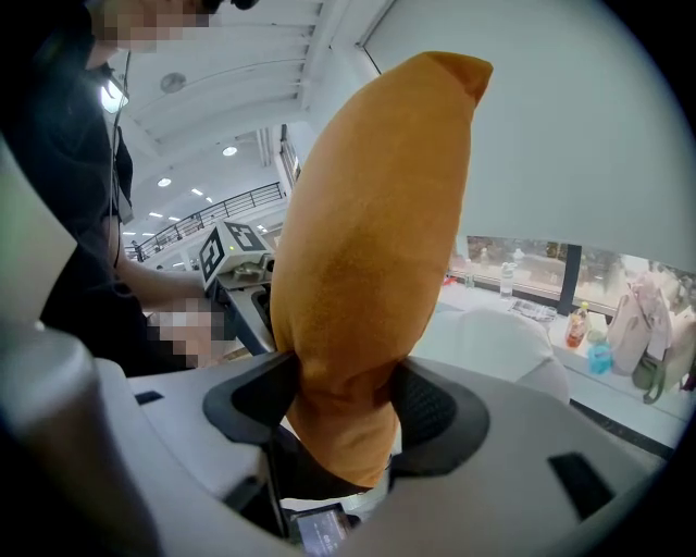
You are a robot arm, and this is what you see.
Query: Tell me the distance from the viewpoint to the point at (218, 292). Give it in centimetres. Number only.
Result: 16.4
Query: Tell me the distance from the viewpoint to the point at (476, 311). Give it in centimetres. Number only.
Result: 70.0
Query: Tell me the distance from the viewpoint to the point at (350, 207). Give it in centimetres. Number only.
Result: 7.5
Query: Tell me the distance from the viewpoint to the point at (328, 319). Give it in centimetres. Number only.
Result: 8.7
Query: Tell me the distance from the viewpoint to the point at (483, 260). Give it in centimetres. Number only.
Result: 109.1
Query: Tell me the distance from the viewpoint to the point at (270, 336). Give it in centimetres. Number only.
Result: 14.0
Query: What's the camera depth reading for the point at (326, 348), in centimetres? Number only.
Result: 9.0
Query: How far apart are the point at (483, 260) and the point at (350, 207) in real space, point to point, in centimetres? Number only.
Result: 150.4
